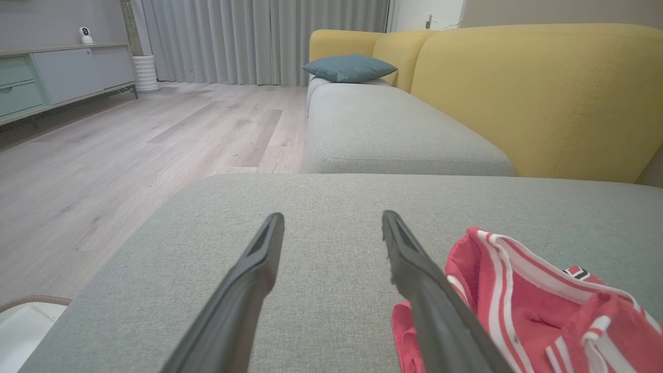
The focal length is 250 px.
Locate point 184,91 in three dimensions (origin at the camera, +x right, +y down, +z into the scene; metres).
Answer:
(-1.682, -1.217, 2.854)

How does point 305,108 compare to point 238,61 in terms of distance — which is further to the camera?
point 238,61

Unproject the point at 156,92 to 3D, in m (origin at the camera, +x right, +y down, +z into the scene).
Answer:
(-1.918, -1.149, 2.716)

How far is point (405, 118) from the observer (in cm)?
84.2

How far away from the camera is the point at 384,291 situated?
0.24 meters

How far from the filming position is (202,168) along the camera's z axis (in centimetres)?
125.6

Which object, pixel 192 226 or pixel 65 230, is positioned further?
pixel 65 230

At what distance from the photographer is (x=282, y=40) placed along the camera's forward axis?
3218 mm

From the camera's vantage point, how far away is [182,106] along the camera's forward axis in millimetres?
2254

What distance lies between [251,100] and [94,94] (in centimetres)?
127.5

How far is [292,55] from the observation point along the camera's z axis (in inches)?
130.95

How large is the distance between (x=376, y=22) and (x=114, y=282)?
3.82 metres

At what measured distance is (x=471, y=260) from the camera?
18.5 centimetres

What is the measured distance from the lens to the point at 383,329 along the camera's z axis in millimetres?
210

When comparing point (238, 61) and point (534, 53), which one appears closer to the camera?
point (534, 53)

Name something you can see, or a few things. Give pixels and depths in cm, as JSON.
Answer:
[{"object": "teal pillow", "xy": [349, 67], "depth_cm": 157.8}, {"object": "yellow backrest", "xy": [544, 93], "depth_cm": 63.0}]

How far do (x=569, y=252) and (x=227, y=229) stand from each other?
0.41 meters

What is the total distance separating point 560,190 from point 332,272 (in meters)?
0.45
